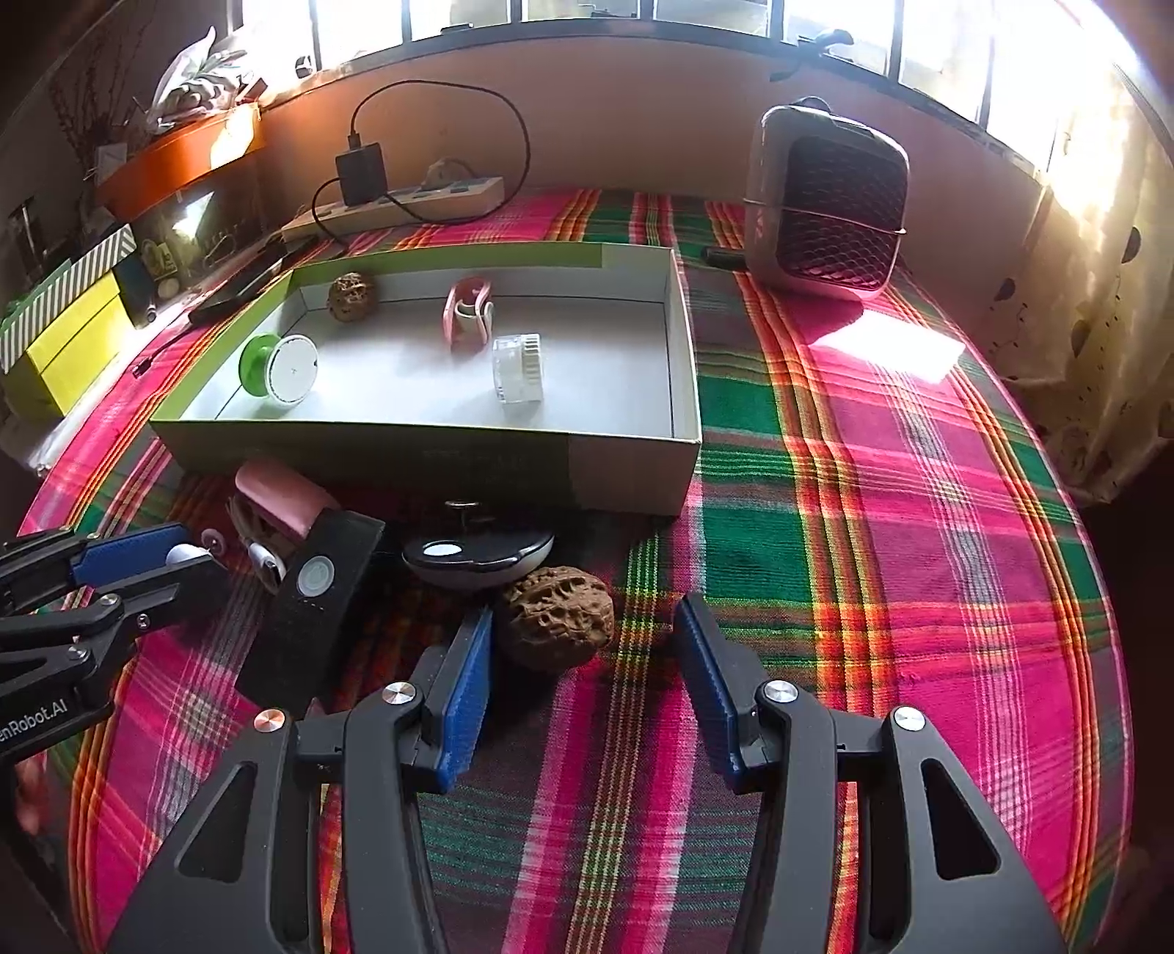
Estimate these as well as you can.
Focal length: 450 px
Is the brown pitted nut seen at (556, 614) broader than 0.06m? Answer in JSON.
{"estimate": false}
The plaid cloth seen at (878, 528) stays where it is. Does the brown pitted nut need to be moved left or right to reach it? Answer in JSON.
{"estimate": "right"}
